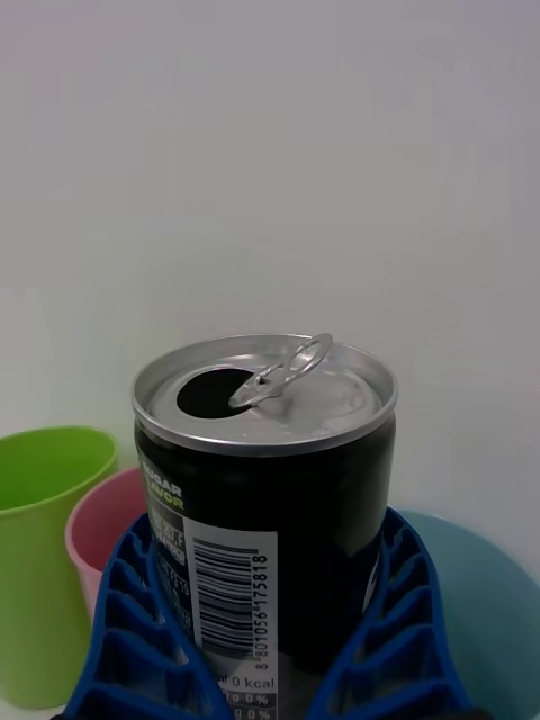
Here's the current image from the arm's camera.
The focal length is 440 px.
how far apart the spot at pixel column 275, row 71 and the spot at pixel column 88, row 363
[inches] They're about 14.4 in apart.
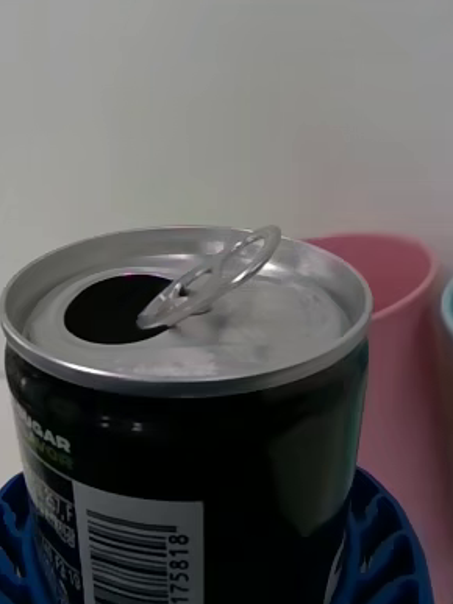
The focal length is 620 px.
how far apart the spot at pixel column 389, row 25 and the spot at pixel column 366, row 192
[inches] They're about 4.6 in apart.
